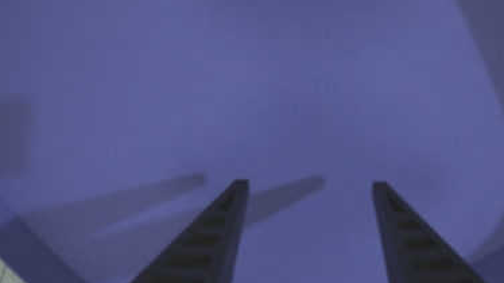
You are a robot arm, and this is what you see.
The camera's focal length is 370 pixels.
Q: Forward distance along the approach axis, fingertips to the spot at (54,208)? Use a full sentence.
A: Along the gripper's pointing direction, the spot at (54,208) lies ahead of the fingertips by 2.1 cm.
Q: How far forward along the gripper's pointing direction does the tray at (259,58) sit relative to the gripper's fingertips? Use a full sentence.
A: The axial distance from the jaws to the tray is 1.7 cm.
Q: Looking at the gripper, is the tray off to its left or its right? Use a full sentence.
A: To reach the tray, the hand has to go left.
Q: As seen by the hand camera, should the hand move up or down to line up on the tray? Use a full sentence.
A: In the wrist camera frame, the gripper points at the tray by going up.
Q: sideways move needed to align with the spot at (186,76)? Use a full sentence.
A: With respect to the gripper tips, the lateral displacement of the spot at (186,76) is 4.6 cm left.
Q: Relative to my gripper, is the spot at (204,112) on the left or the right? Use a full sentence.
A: The side of the gripper that the spot at (204,112) is on is the left.
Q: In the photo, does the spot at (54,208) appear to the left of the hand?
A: yes
